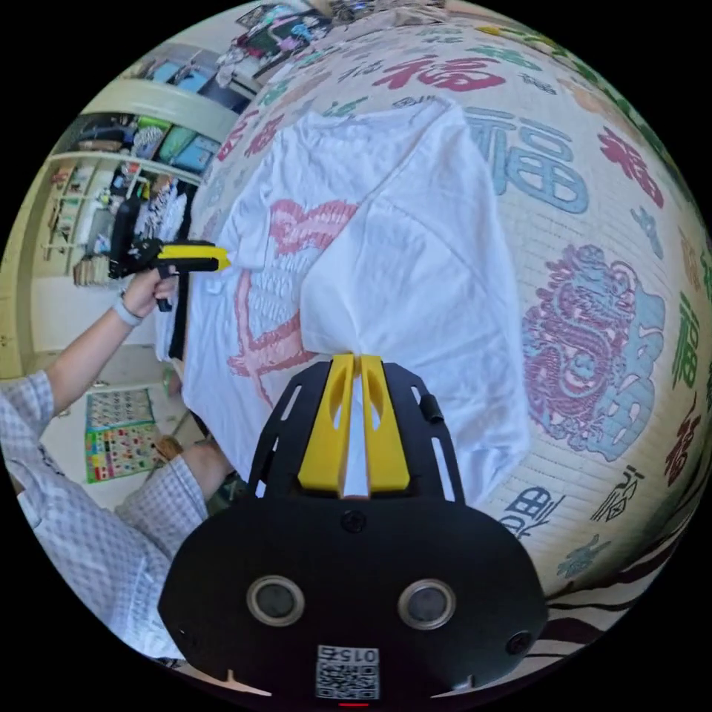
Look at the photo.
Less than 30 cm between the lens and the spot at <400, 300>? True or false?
True.

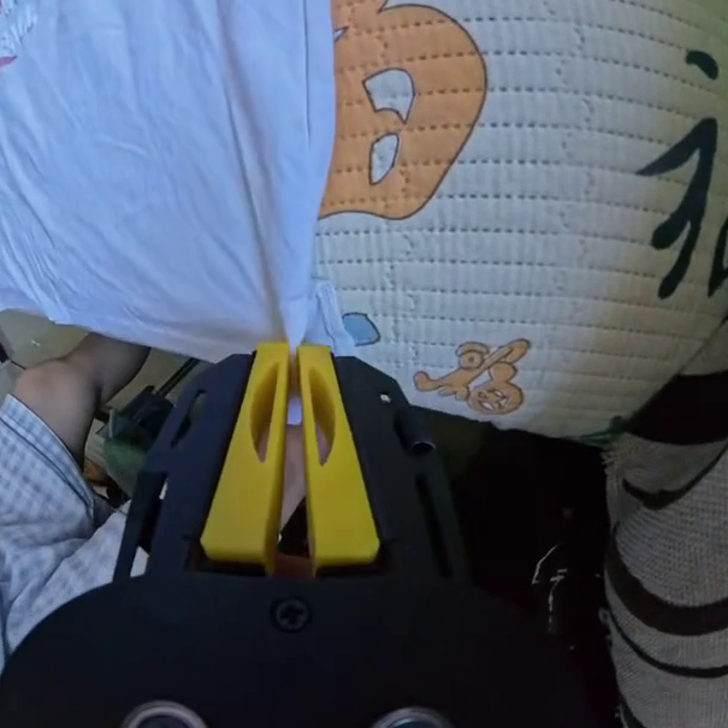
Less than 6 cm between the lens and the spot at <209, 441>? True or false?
False.

